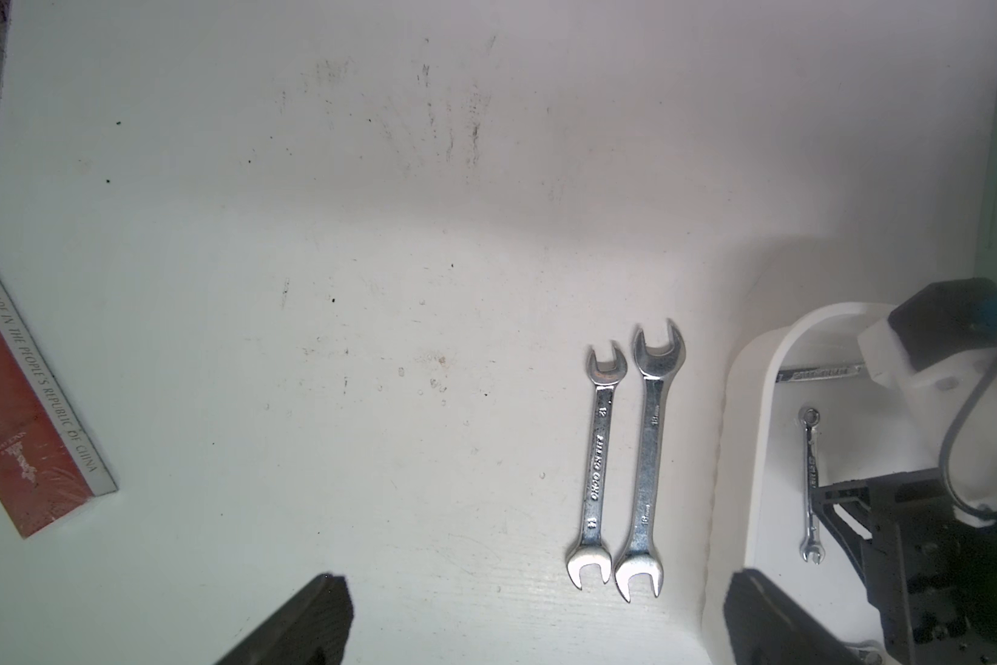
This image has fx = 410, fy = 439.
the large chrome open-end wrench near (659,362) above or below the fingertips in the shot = Above
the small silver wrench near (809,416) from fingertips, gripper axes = Right 183 mm, down 71 mm and forward 171 mm
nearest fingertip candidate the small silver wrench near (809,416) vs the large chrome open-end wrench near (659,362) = The large chrome open-end wrench
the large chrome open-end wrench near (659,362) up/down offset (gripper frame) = Down 38 mm
